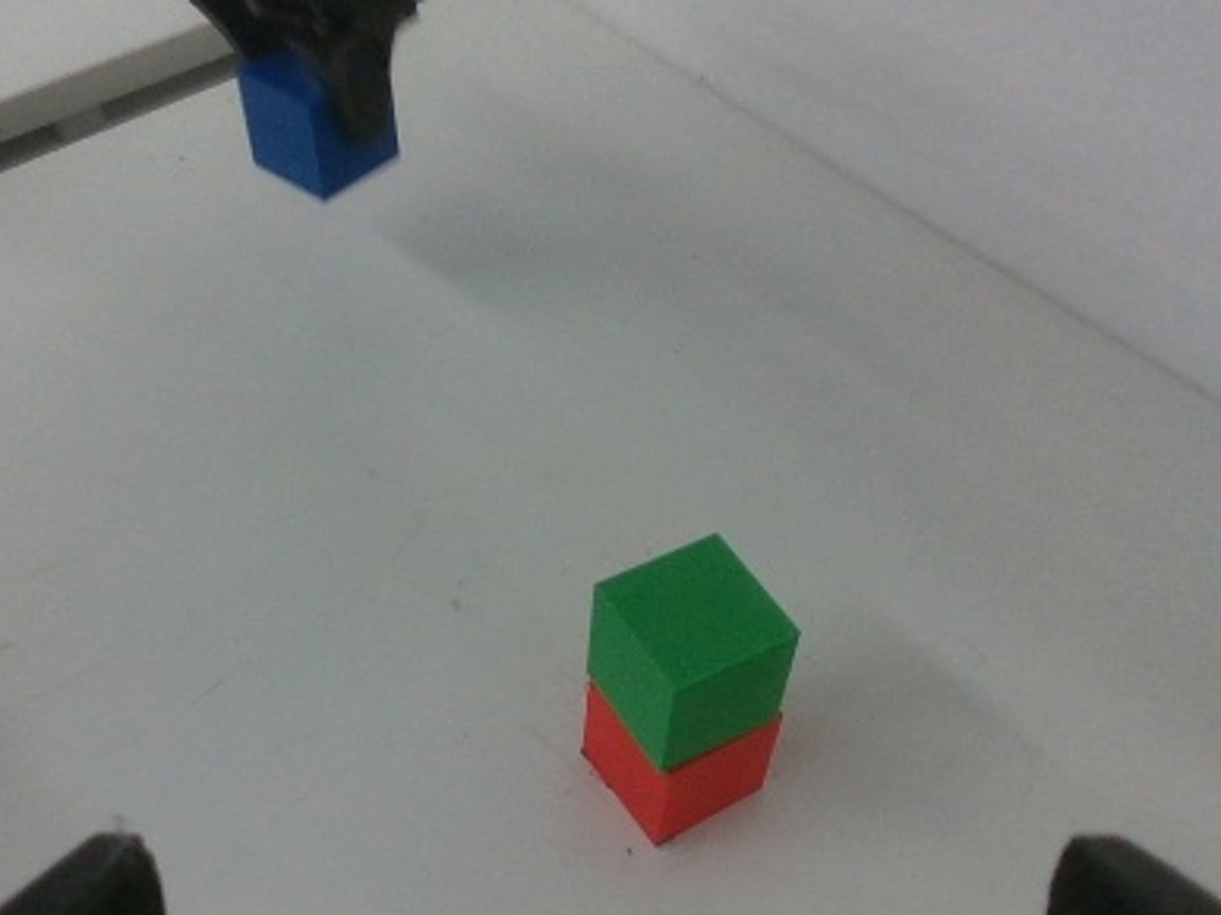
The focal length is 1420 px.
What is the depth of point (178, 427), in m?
0.651
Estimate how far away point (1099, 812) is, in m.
0.547
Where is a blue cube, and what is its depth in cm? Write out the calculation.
Pixel: (304, 146)
Edge pixels: (242, 84), (365, 171)
Apparent size = sqrt((365 - 242)^2 + (171 - 84)^2) = 151 px
Real size: about 6.7 cm
Depth = focal length * real size / apparent size = 1420 * 6.7 / 151 = 63.0 cm
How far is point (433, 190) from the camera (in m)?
0.763
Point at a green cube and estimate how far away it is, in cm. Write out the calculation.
Pixel: (695, 635)
Edge pixels: (649, 563), (736, 738)
Apparent size = sqrt((736 - 649)^2 + (738 - 563)^2) = 195 px
Real size: about 6.9 cm
Depth = focal length * real size / apparent size = 1420 * 6.9 / 195 = 50.2 cm
